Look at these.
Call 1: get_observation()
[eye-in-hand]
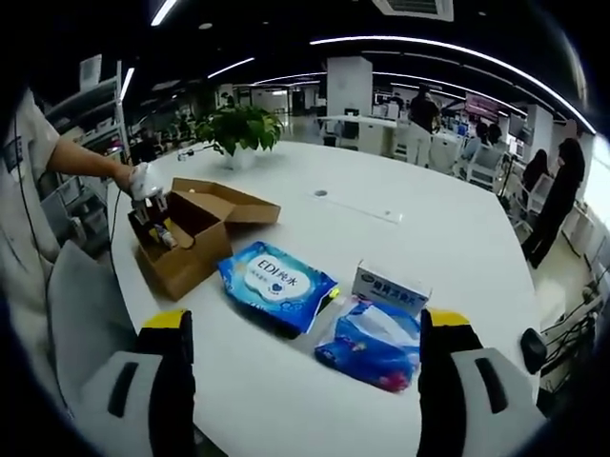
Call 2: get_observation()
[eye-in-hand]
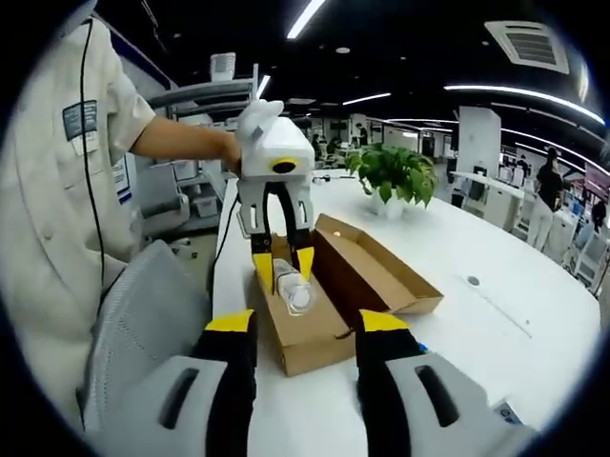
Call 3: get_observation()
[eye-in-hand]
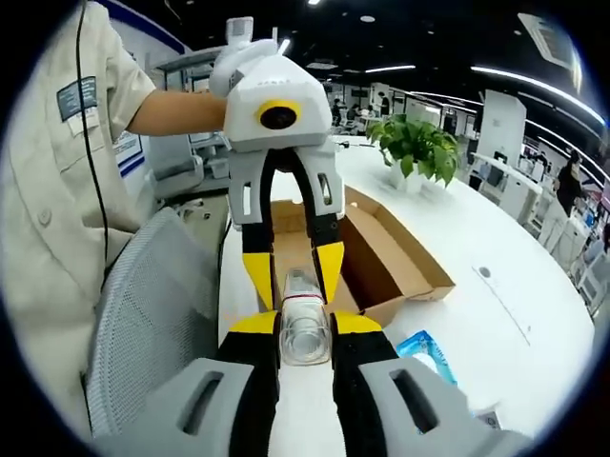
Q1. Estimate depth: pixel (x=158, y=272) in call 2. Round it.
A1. 26 cm

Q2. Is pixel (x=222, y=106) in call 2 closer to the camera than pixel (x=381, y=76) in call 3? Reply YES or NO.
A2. YES

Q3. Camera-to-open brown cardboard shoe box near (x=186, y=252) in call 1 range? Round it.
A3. 29 cm

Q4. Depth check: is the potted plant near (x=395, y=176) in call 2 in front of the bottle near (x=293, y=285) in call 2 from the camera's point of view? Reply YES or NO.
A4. NO

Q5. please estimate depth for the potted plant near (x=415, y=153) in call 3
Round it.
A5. 57 cm

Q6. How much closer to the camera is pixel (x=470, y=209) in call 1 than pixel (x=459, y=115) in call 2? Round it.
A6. 306 cm

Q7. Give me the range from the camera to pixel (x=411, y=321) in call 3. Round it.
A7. 28 cm

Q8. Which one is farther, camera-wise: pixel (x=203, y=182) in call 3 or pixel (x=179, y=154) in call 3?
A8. Pixel (x=203, y=182) in call 3

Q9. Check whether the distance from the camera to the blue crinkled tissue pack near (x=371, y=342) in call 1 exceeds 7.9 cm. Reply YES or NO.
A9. YES

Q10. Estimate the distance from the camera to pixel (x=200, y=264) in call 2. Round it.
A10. 171 cm

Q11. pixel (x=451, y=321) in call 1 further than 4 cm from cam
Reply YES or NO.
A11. YES

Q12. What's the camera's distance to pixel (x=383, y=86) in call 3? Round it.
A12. 477 cm

